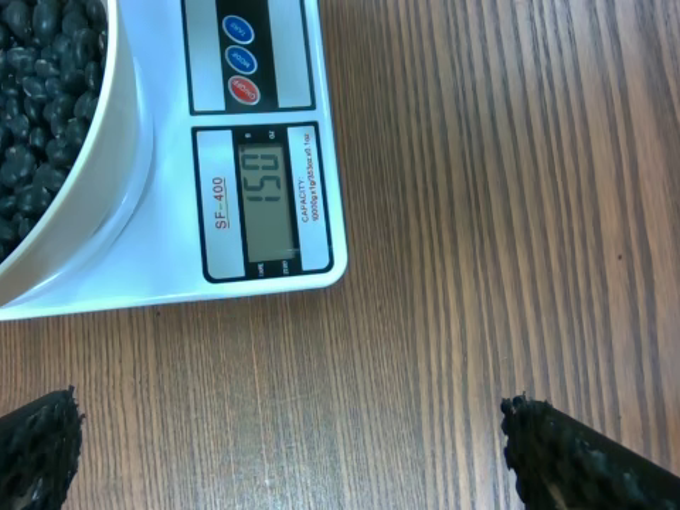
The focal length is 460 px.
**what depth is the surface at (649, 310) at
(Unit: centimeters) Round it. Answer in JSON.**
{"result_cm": 23}

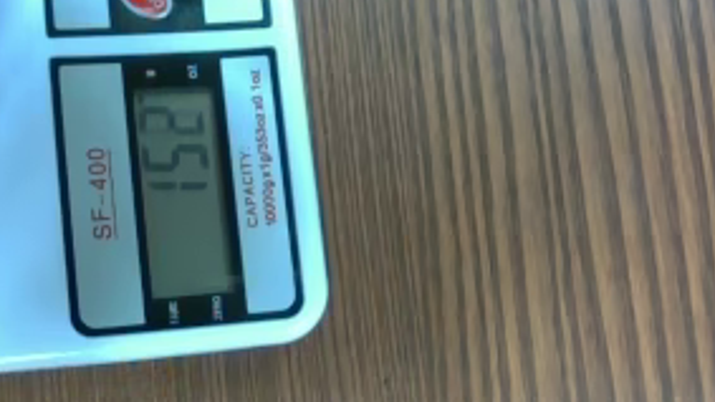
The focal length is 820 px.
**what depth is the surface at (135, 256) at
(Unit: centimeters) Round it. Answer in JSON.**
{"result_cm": 19}

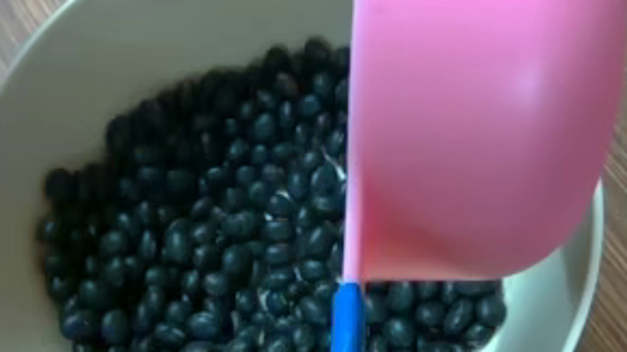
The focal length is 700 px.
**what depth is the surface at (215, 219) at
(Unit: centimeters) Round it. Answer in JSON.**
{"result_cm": 23}

